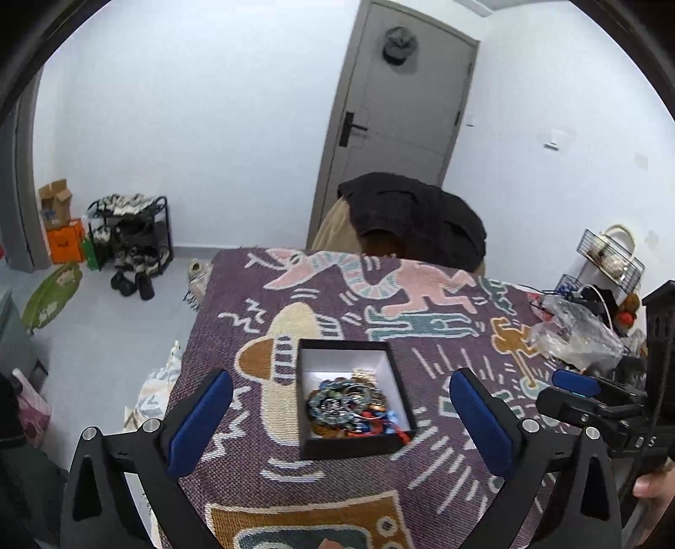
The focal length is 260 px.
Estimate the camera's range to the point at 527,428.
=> Along the camera's viewing axis, the point at 527,428 is 6.1 cm out.
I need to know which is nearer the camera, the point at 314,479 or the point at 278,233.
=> Measured from the camera, the closer of the point at 314,479 and the point at 278,233 is the point at 314,479.
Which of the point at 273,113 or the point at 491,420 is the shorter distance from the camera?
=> Of the point at 273,113 and the point at 491,420, the lower depth value goes to the point at 491,420.
